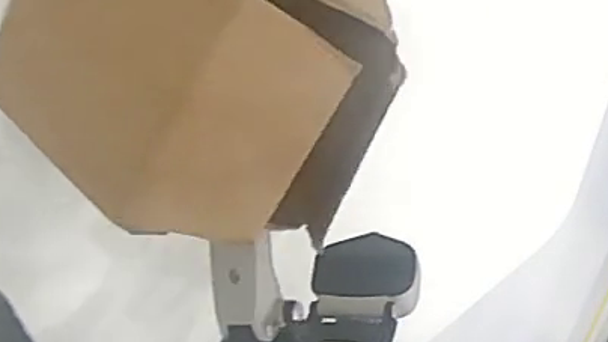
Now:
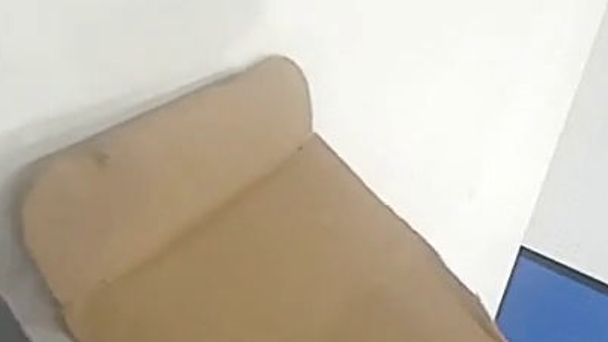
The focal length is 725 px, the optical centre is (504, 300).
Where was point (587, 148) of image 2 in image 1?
out of view
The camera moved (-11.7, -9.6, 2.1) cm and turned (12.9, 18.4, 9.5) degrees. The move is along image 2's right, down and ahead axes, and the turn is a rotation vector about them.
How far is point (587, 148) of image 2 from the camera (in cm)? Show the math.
Same point in image 1: out of view, so can't triangulate
Estimated depth: about 327.2 cm
